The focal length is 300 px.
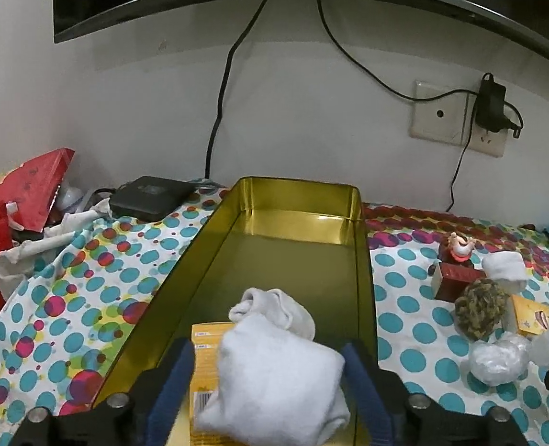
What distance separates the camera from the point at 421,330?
23.3cm

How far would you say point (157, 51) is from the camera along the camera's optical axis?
38.0 centimetres

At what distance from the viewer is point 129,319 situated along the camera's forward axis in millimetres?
243

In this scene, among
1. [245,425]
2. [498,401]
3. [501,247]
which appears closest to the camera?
[245,425]

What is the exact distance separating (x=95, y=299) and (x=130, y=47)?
393 millimetres

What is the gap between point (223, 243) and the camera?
1.121 feet

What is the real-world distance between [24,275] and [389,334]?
45.0 cm

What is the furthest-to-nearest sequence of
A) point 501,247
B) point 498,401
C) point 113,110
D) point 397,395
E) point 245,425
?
1. point 113,110
2. point 501,247
3. point 498,401
4. point 245,425
5. point 397,395

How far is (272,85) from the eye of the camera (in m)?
0.39

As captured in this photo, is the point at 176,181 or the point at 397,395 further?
the point at 176,181

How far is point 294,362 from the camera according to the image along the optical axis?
104 millimetres

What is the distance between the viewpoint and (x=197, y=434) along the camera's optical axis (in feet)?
0.36

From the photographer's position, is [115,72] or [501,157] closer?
[501,157]

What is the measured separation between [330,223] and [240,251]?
128 mm

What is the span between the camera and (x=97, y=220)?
38.7 centimetres

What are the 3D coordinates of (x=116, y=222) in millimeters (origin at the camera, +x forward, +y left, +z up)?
(372, 222, 6)

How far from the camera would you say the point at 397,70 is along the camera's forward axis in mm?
349

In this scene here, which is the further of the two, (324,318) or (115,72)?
(115,72)

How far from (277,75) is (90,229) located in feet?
1.14

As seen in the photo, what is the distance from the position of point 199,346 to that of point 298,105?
13.96 inches

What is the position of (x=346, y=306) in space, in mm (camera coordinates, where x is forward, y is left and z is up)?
(259, -67, -76)

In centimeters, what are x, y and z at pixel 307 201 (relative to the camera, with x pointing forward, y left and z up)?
(39.1, -4.3, 2.9)

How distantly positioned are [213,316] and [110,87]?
43.1 centimetres
